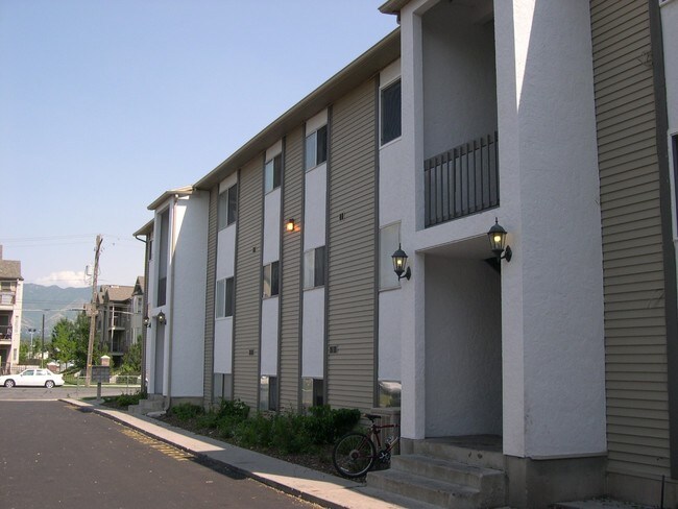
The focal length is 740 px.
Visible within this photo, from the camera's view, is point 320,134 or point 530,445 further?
point 320,134

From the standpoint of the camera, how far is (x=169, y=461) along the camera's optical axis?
13.9m

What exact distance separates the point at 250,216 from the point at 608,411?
13995mm

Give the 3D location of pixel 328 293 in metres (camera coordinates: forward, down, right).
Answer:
(16.28, 0.86, -0.24)

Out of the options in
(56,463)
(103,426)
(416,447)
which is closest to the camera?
(416,447)

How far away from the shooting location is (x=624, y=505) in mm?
8531

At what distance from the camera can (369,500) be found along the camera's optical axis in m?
9.59

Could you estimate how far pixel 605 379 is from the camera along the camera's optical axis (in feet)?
30.2

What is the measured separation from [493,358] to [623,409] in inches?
114

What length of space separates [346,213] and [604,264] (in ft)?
23.7

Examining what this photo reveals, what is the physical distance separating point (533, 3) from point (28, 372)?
1893 inches

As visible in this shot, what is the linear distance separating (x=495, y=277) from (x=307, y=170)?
24.0ft

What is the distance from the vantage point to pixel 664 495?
819cm

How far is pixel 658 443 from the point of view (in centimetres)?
839

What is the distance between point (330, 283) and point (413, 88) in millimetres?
5937

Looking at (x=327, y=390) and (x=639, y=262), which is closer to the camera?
(x=639, y=262)

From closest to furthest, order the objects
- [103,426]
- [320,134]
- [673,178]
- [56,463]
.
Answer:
1. [673,178]
2. [56,463]
3. [320,134]
4. [103,426]

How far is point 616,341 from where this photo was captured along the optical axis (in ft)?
29.9

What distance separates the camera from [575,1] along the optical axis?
9.86 meters

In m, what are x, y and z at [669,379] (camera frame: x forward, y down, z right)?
(8.30, 1.39, 3.69)

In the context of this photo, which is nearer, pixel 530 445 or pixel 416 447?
pixel 530 445

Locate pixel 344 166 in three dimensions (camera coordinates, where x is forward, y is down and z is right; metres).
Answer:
(16.06, -1.90, 0.12)

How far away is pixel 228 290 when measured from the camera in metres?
23.2
